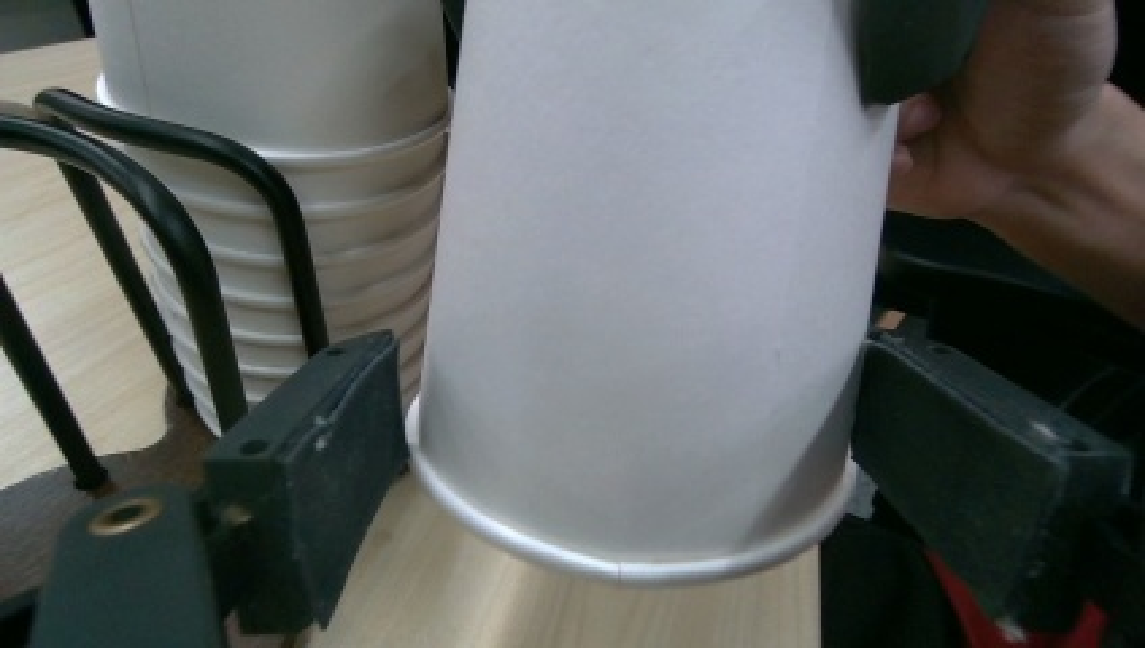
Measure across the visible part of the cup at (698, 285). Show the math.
True span ≈ 6.3 cm
Edge pixels: (438, 256), (868, 305)
Span in the image = sqrt((868 - 438)^2 + (305 - 256)^2) = 433 px
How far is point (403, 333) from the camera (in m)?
0.19
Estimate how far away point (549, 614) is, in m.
0.19
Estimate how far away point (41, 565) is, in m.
0.16
